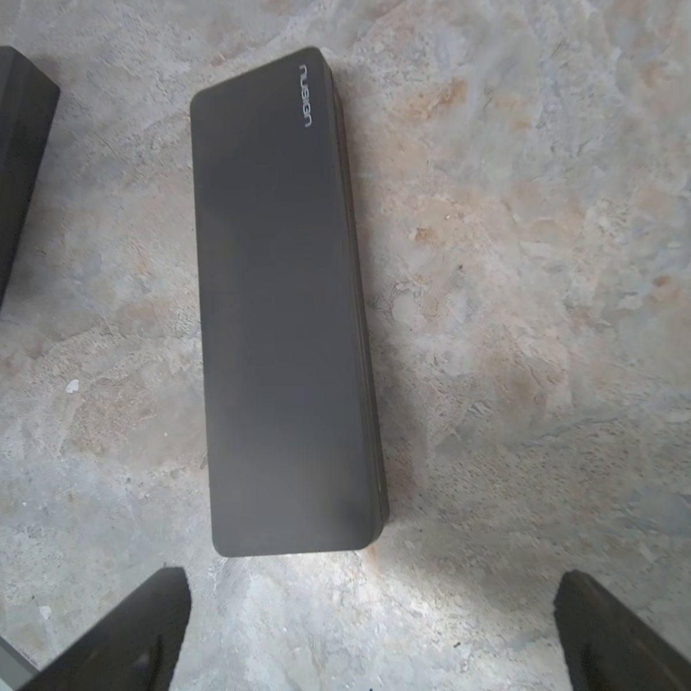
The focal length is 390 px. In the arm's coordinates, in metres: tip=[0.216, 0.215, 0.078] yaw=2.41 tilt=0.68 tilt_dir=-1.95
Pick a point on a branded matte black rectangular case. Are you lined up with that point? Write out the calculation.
Branded matte black rectangular case: at (292, 423)
Where the gripper would land if it went straight down: (431, 521)
Offset right in the image ≈ -0.053 m
Offset up in the image ≈ 0.037 m
Image right, in the arm's axes = (cos(yaw), sin(yaw)) = (cos(2.41), sin(2.41)) = (-0.744, 0.668)
Image up, in the arm's axes = (-sin(yaw), cos(yaw)) = (-0.668, -0.744)
Move = offset right × image right + offset up × image up = -0.053 × (-0.744, 0.668) + 0.037 × (-0.668, -0.744) = (0.015, -0.063) m
New position = tip + move = (0.216, 0.215) + (0.015, -0.063) = (0.231, 0.152) m
Distance to move = √(0.015² + (-0.063)²) = 0.065 m
Lined up (within 0.02 m)? 0.065 ≥ 0.02, so no
